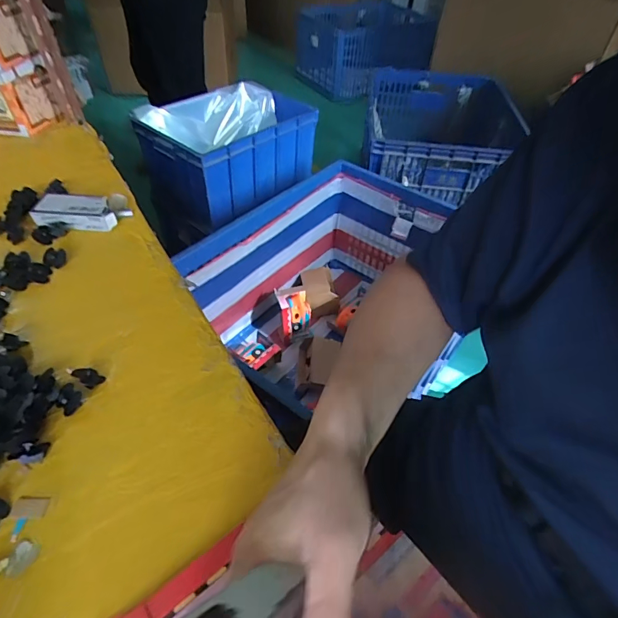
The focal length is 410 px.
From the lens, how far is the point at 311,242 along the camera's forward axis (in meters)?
1.442

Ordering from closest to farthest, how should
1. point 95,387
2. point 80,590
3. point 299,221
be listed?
1. point 80,590
2. point 95,387
3. point 299,221

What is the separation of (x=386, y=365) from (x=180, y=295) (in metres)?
0.316

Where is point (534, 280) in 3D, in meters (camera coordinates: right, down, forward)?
(0.147, -0.018, 0.270)

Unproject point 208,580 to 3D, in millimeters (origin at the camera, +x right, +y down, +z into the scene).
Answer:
(-77, 207, 314)

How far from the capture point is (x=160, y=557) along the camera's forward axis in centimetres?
33.3

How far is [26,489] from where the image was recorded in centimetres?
36.4

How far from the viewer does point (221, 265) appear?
1.127 metres

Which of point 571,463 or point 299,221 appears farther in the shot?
point 299,221

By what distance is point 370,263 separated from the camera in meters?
1.520

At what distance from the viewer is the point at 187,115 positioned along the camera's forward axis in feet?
4.630

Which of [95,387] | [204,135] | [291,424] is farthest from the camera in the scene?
[204,135]

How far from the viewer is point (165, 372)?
456 mm

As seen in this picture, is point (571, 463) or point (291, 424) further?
point (291, 424)

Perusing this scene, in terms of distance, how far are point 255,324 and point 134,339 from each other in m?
0.902

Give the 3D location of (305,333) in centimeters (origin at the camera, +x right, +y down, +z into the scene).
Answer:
(-1.0, 8.2, 137.1)

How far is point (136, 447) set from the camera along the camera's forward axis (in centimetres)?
39.7

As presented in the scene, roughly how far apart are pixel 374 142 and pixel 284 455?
1406mm

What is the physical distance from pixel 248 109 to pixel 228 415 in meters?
1.392

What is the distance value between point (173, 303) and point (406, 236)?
95.0 centimetres

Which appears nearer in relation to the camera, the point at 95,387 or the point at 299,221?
the point at 95,387

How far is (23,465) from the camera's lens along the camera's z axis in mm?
378

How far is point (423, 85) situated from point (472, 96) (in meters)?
0.243
